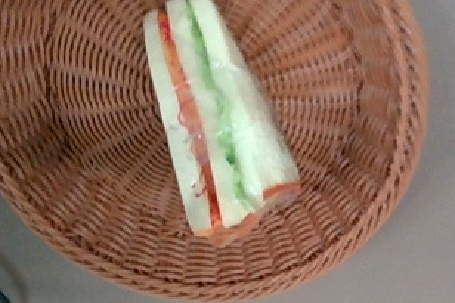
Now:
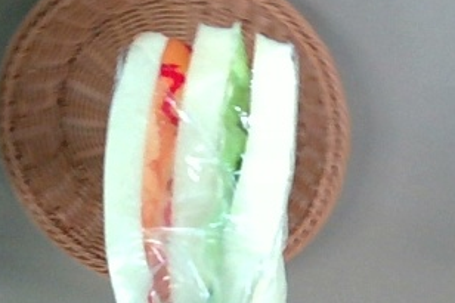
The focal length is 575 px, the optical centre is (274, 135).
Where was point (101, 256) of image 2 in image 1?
[140, 271]
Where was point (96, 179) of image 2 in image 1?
[115, 178]
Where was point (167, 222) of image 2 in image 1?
moved
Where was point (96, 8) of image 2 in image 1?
out of view
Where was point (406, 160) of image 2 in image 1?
out of view
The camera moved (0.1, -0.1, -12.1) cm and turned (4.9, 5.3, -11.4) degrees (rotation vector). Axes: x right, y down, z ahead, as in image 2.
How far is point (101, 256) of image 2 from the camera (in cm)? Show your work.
Same point in image 1: (140, 271)
Lens distortion: small
Without the rotation = (140, 271) rotated by (-4.9, -5.3, 11.4) degrees = (48, 292)
Disparity in x = 48 - 101 = -53 px
Pixels from centre = 48 - 274 = -226 px
Depth = (focal length * move right - pixels from centre * move ahead) / disparity = (575 * 0.1 - (-226) * (-12.1)) / (-53) = (57.5 - 2734.6) / (-53) = -2677.1 / (-53) = 50.5 cm
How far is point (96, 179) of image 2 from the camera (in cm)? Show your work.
Same point in image 1: (115, 178)
Lens distortion: small
Without the rotation = (115, 178) rotated by (-4.9, -5.3, 11.4) degrees = (44, 191)
Disparity in x = 44 - 96 = -52 px
Pixels from centre = 44 - 274 = -230 px
Depth = (focal length * move right - pixels from centre * move ahead) / disparity = (575 * 0.1 - (-230) * (-12.1)) / (-52) = (57.5 - 2783) / (-52) = -2725.5 / (-52) = 52.4 cm
